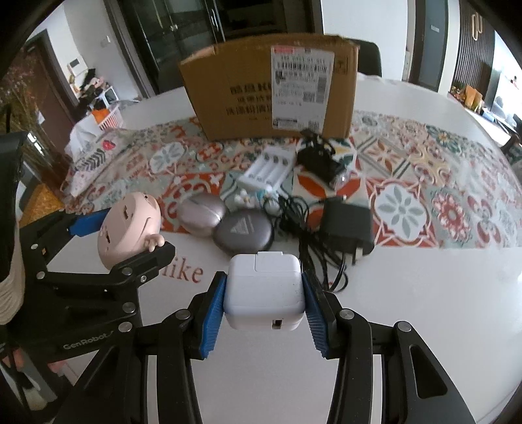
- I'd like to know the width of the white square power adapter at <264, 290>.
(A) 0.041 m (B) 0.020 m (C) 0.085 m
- A
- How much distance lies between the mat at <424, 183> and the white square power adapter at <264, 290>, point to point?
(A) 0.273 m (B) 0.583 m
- A
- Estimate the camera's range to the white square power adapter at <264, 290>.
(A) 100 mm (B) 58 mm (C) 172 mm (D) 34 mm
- A
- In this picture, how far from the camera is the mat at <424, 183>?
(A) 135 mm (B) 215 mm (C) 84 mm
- B
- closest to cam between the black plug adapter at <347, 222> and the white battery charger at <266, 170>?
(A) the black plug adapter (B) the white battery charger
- A
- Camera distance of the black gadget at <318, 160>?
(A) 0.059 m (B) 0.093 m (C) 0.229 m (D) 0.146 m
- C
